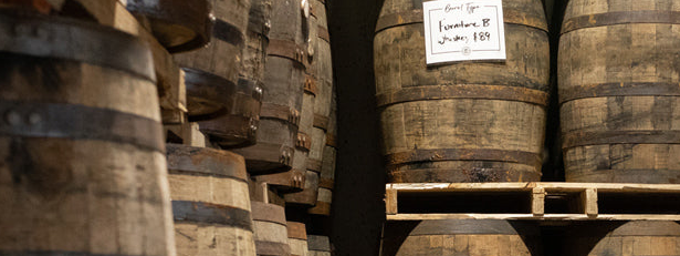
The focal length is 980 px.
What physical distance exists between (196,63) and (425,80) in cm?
336

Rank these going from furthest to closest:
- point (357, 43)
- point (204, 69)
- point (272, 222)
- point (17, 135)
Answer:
1. point (357, 43)
2. point (272, 222)
3. point (204, 69)
4. point (17, 135)

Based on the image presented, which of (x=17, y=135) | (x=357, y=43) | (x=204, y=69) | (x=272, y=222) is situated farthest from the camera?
(x=357, y=43)

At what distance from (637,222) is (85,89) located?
4.48m

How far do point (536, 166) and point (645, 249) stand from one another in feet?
2.65

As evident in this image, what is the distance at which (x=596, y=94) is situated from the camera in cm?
569

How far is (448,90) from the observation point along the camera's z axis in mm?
5705

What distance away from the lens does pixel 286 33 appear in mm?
4055

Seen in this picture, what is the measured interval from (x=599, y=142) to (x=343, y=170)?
2.25 m

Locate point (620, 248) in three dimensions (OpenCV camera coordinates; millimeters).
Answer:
(1542, 662, 5409)

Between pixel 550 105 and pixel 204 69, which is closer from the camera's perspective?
pixel 204 69

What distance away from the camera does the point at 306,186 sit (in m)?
5.99

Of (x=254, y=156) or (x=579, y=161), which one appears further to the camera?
(x=579, y=161)

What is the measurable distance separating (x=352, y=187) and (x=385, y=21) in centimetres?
174

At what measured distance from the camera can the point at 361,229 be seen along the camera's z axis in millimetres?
7263

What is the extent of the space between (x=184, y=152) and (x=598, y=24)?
385cm

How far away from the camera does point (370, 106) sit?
7.34 m

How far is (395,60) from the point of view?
5.92m

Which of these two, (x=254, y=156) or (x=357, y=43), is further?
(x=357, y=43)

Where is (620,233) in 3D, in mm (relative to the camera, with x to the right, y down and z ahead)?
(1548, 579, 5429)

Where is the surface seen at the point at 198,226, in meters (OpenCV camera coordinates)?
(-0.35, 0.24, 2.39)

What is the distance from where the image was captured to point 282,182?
4873 mm

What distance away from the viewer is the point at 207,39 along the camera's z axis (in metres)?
2.16
